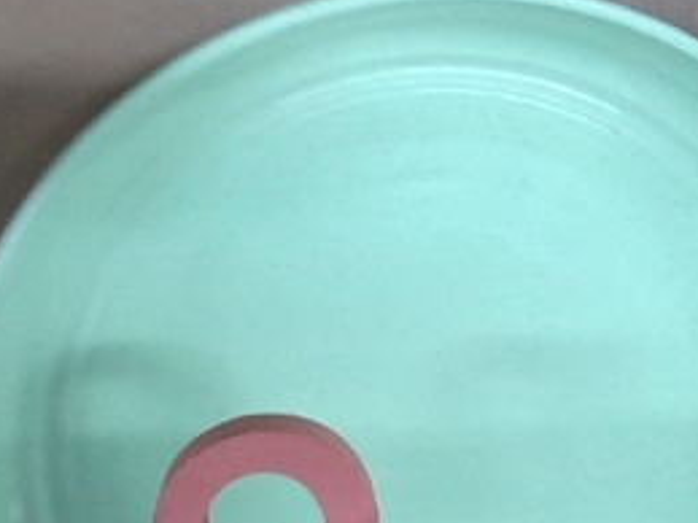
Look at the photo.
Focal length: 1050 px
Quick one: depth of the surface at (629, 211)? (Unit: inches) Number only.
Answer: 8.6
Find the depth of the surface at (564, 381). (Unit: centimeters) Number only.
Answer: 22.7
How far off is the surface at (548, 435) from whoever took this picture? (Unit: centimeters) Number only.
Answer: 23.0
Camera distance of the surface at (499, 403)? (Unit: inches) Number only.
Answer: 9.0
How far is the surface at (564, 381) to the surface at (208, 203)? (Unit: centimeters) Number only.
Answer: 8.5
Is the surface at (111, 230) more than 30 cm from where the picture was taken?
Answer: No.
